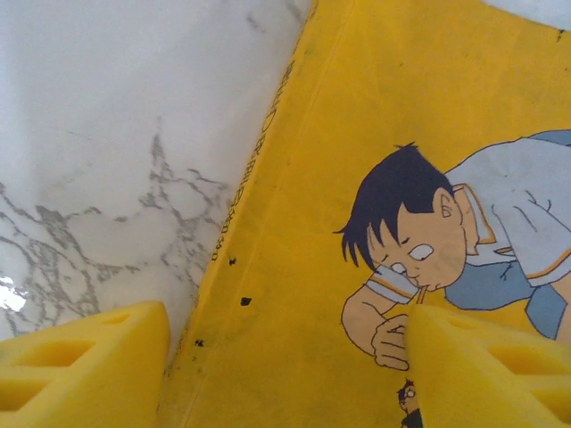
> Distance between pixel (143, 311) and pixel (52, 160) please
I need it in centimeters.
4.2 cm
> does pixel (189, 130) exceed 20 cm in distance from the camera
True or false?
False
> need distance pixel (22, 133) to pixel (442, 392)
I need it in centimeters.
11.1 cm
